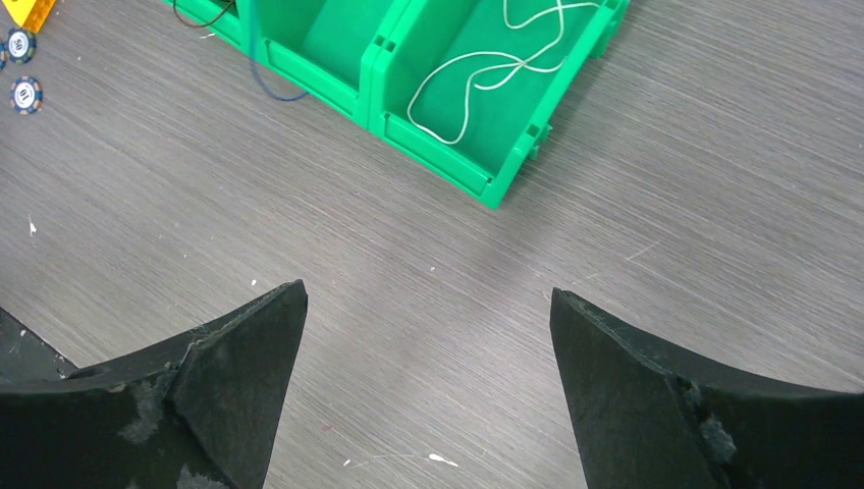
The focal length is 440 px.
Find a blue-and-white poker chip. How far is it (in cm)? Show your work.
Pixel: (25, 94)
Edges: (26, 76), (26, 113)
Apparent size = 113 - 76 = 37 px
Real size ≈ 3.9 cm
Depth = focal length × real size / apparent size = 440 × 3.9 / 37 = 46.4 cm
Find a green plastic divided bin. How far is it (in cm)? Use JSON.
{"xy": [445, 30], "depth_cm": 34.4}
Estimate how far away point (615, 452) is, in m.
0.097
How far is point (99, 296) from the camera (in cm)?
45.8
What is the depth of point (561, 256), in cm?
35.3
